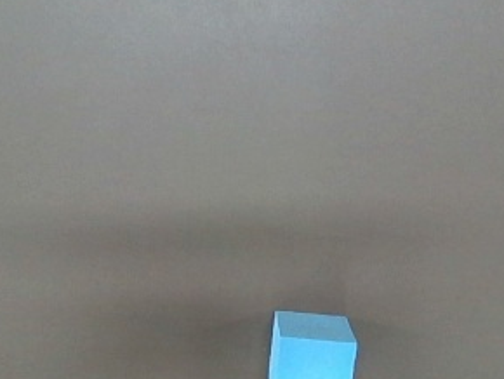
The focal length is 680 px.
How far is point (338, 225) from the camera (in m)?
0.555
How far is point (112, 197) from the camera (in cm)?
54.9
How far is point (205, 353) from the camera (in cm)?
57.7
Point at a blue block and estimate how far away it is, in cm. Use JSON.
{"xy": [313, 353], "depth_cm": 51.9}
